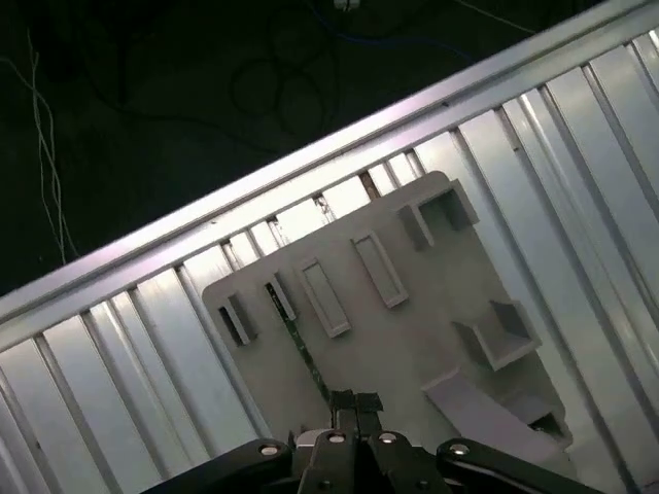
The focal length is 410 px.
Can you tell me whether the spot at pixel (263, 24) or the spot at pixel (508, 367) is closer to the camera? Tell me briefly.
The spot at pixel (508, 367) is in front.
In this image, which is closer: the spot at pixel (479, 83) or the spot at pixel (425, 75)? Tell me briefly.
The spot at pixel (479, 83) sits closer.
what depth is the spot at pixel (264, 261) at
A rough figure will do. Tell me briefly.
The camera is 31 centimeters from the spot at pixel (264, 261).
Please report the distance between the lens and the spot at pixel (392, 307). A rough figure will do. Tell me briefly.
I'd say 31 centimeters.
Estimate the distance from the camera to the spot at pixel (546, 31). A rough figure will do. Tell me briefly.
I'd estimate 32 centimeters.
